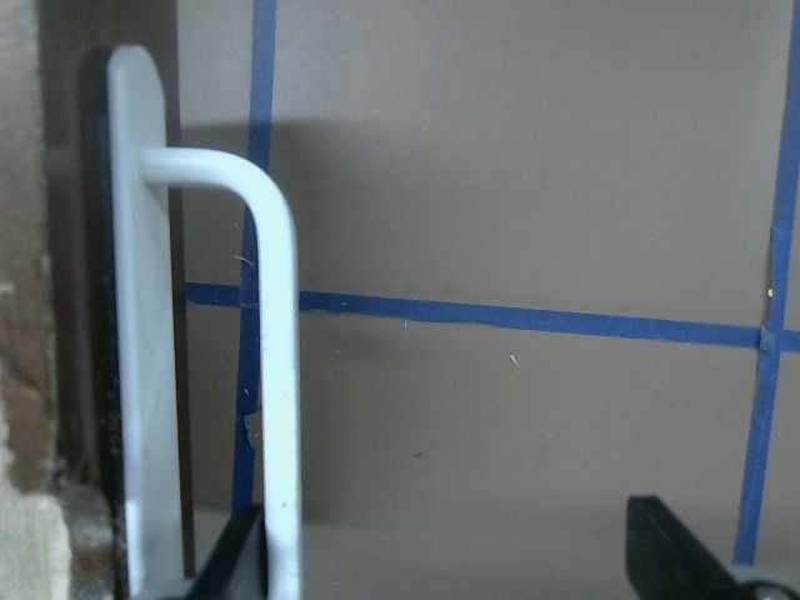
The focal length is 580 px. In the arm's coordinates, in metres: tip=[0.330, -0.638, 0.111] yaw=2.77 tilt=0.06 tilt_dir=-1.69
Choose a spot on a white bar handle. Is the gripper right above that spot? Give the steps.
White bar handle: at (281, 376)
Spot straight below the gripper: (433, 417)
Gap right in the image ~ -0.038 m
Gap up in the image ~ 0.044 m
Image right, in the arm's axes = (cos(yaw), sin(yaw)) = (cos(2.77), sin(2.77)) = (-0.932, 0.363)
Image up, in the arm's axes = (-sin(yaw), cos(yaw)) = (-0.363, -0.932)
Move = gap right * image right + gap up * image up = -0.038 * (-0.932, 0.363) + 0.044 * (-0.363, -0.932) = (0.019, -0.055) m
New position = tip + move = (0.330, -0.638) + (0.019, -0.055) = (0.349, -0.693) m
Distance to move = sqrt(0.019**2 + (-0.055)**2) = 0.058 m
Lined up (within 0.02 m)? 0.058 >= 0.02, so no
